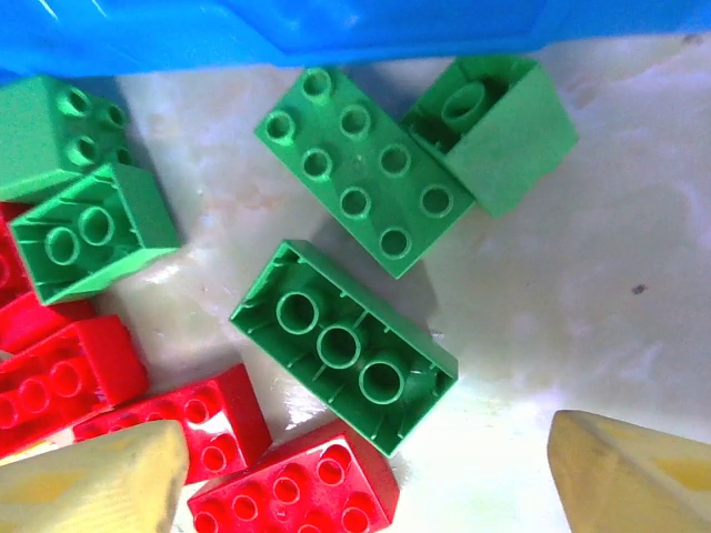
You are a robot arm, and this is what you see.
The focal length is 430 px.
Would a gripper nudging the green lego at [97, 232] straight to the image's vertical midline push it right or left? Right
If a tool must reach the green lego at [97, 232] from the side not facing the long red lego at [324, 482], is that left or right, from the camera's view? Left
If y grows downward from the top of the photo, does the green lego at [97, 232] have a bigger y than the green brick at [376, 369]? No
